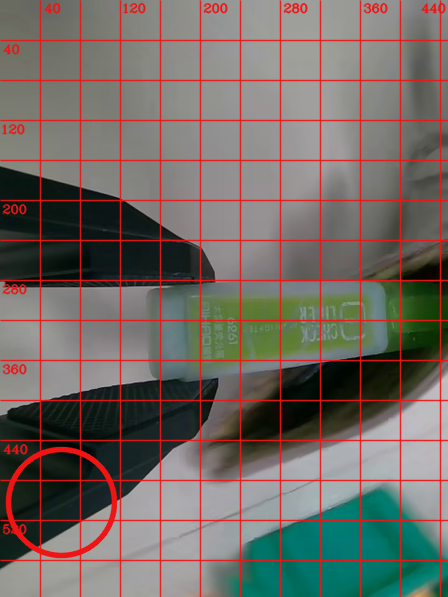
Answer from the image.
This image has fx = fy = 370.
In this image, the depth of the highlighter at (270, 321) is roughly 9.5 centimeters.
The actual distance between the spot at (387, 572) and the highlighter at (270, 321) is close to 27.7 centimeters.
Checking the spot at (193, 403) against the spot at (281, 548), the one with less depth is the spot at (193, 403).
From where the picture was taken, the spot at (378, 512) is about 30.5 centimeters away.
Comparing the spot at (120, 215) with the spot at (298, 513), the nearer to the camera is the spot at (120, 215).
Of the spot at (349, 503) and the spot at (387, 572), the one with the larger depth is the spot at (349, 503).
